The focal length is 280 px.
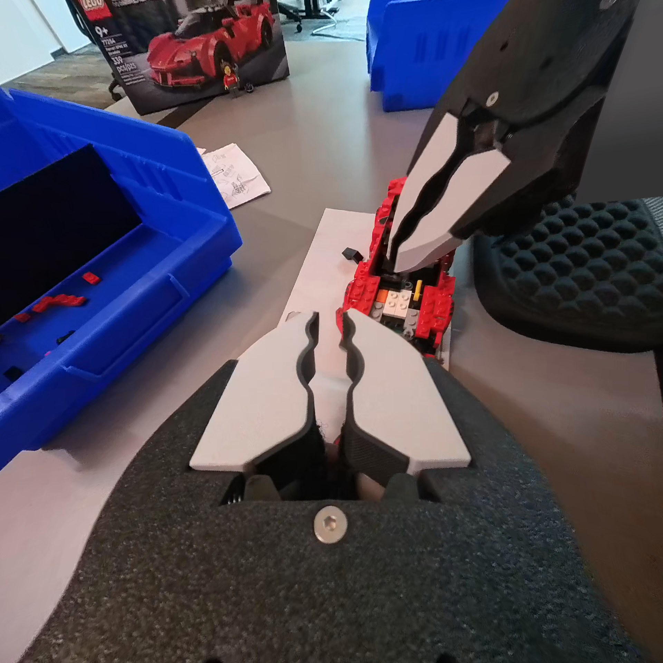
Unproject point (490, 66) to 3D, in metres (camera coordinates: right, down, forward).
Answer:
(0.079, -0.132, 0.139)

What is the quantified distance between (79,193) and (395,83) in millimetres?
376

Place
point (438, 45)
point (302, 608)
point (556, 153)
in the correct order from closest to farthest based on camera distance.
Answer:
point (302, 608)
point (556, 153)
point (438, 45)

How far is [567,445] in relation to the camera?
0.155 m

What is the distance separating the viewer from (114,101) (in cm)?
239.8

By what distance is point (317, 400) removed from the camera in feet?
0.597

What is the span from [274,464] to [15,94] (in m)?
0.410

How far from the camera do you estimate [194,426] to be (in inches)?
2.86

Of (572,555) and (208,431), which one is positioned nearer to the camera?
(572,555)

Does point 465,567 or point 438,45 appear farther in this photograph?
point 438,45

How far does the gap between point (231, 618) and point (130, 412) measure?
0.194 metres

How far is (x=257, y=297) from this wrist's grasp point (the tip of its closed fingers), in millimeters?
111

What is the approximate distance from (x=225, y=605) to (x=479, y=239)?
0.262 m

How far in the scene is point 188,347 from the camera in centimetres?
21.4

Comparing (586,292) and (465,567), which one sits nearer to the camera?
(465,567)

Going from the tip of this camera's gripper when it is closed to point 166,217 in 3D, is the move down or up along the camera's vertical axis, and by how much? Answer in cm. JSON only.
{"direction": "up", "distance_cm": 9.7}

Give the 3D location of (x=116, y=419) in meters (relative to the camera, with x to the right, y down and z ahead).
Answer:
(-0.146, 0.059, 0.189)

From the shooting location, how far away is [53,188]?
8.92 inches

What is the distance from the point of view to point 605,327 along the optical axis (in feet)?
0.571

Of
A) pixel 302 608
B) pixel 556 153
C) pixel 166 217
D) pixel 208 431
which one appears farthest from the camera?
pixel 166 217

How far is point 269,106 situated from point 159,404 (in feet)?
1.537

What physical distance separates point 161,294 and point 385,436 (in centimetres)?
18.1

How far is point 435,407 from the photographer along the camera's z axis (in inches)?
3.02

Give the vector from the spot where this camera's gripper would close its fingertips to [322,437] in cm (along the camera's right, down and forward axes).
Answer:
(-0.5, 7.2, 2.2)

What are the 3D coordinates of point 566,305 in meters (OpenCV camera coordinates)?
(0.154, -0.017, 0.182)

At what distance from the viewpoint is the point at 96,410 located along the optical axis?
193mm

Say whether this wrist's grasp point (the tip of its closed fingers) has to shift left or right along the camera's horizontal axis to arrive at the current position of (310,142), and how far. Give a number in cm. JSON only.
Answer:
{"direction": "left", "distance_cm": 2.6}
